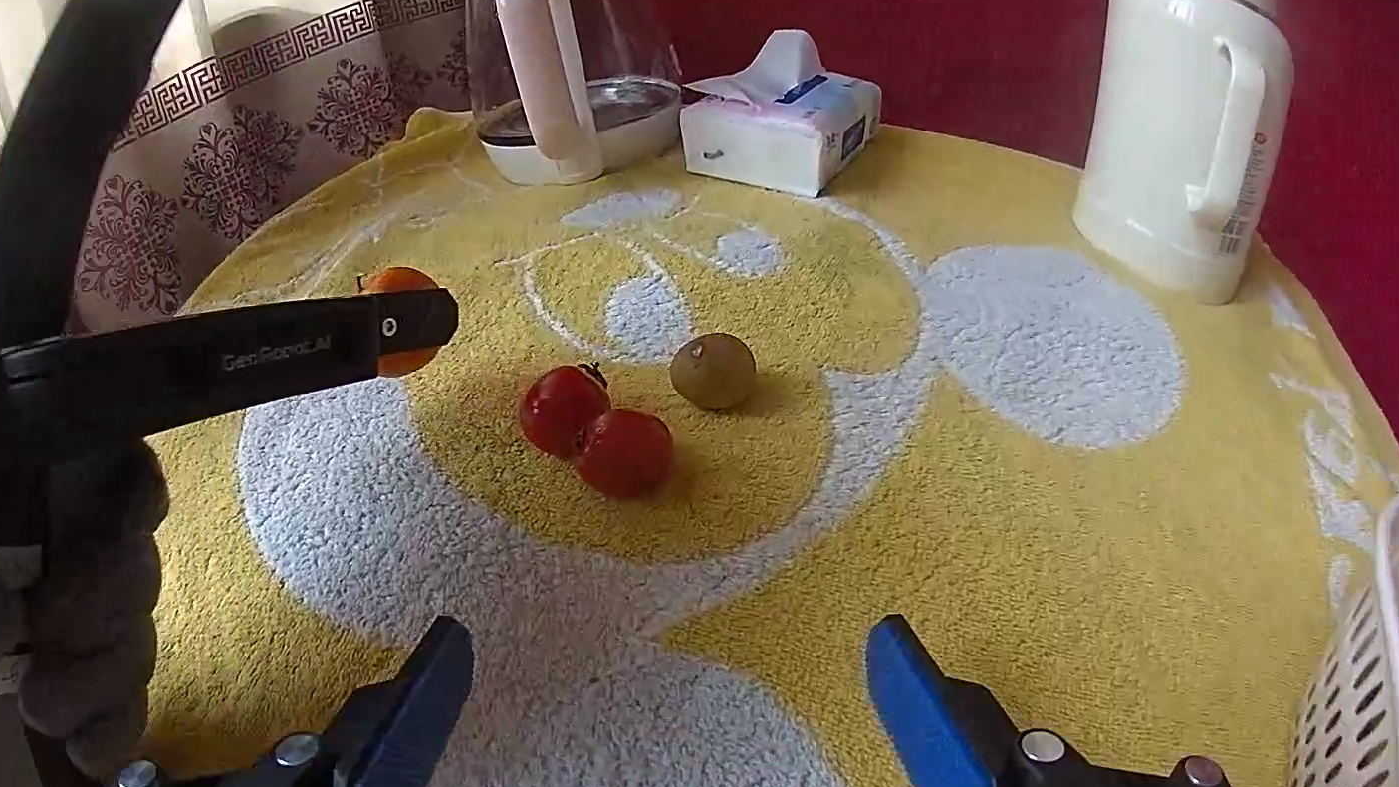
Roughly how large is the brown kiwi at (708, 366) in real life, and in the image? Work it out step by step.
Actual span ≈ 2.8 cm
Edges: (683, 345), (748, 398)
Span in pixels = √((748 − 683)² + (398 − 345)²) = 84 px
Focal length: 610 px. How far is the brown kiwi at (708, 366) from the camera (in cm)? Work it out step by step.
Depth = focal length × actual span / span in pixels = 610 × 2.8 / 84 = 20.3 cm
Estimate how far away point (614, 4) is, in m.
0.317
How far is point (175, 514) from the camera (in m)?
0.203
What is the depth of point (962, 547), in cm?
16.2
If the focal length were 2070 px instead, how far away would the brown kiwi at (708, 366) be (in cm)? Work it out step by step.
Depth = focal length × actual span / span in pixels = 2070 × 2.8 / 84 = 69.0 cm
